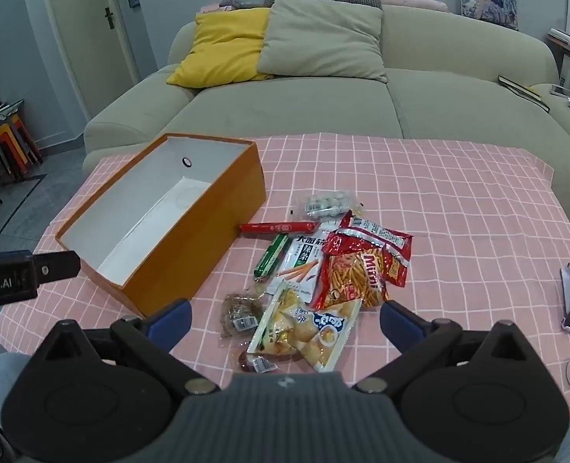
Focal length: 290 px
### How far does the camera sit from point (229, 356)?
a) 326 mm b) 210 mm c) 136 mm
a) 326 mm

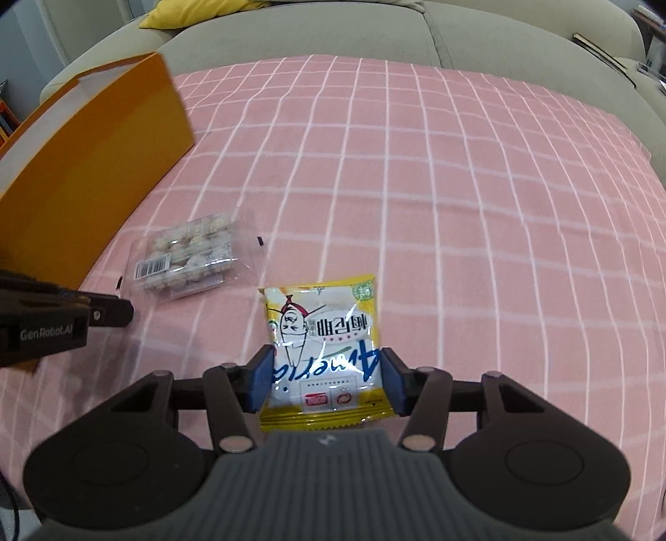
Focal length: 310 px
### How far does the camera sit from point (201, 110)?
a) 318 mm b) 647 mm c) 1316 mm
a) 318 mm

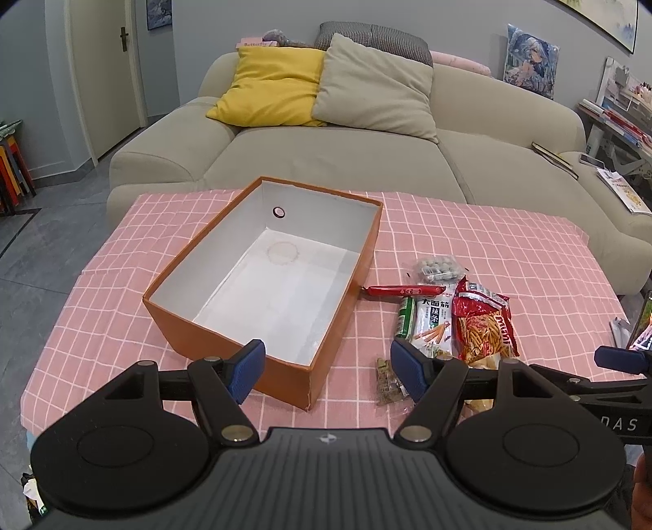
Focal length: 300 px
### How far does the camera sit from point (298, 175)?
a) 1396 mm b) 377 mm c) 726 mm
c) 726 mm

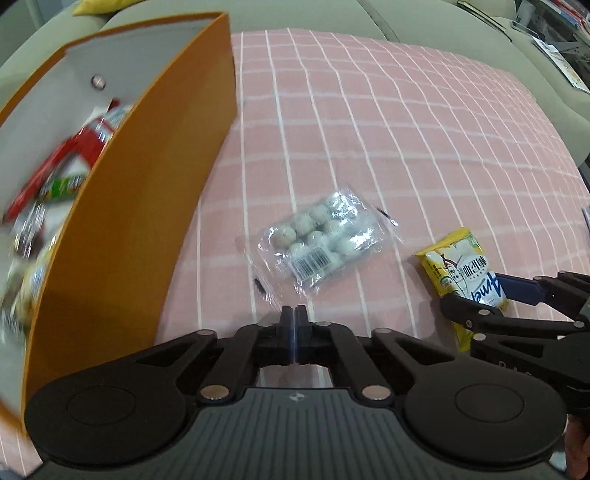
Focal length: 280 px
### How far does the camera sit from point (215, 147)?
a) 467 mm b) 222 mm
b) 222 mm

